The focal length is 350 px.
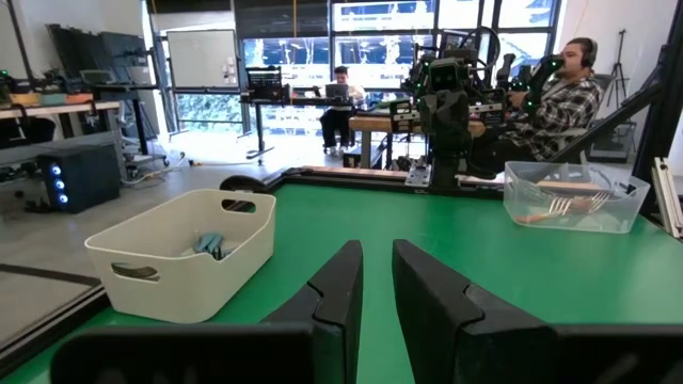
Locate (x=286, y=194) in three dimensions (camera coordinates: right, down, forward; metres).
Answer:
(-0.125, -0.002, 0.743)

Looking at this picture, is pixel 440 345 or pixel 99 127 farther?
pixel 99 127

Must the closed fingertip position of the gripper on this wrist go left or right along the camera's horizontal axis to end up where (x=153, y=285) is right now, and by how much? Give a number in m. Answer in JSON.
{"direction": "left", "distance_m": 0.197}

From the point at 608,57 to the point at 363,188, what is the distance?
4.261 meters

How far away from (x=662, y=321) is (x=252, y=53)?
196.50 inches

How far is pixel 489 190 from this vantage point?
2.319 feet

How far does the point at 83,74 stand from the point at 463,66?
424.7 cm

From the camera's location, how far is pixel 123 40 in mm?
4027

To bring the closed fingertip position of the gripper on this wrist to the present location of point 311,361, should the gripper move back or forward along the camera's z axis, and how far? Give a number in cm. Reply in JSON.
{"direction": "back", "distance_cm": 7.4}

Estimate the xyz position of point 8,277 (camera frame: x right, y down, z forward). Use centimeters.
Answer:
(-192.4, 47.1, 195.7)

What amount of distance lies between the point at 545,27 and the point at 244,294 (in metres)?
4.692

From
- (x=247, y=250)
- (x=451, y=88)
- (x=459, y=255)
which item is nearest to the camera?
(x=247, y=250)

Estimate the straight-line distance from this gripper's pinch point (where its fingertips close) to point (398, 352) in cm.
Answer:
24.4

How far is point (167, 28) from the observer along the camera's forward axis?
469.7 cm

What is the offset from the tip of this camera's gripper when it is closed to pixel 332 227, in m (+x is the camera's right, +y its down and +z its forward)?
(-0.031, 0.035, 0.474)

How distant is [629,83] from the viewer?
11.923 ft

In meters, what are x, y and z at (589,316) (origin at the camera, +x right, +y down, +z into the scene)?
(0.258, 0.128, 0.361)

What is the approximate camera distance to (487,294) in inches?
2.74

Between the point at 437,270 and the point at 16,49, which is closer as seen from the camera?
the point at 437,270

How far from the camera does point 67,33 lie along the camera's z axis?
11.950ft

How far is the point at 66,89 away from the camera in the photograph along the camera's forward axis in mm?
3325

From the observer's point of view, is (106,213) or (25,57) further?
(25,57)

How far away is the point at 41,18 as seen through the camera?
11.382 feet

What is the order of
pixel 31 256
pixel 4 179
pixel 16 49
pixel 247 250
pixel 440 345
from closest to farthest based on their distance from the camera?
1. pixel 440 345
2. pixel 247 250
3. pixel 31 256
4. pixel 4 179
5. pixel 16 49

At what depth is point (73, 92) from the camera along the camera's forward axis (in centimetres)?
332.8

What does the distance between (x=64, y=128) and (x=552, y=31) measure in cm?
525.7

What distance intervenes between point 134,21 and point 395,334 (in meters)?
5.499
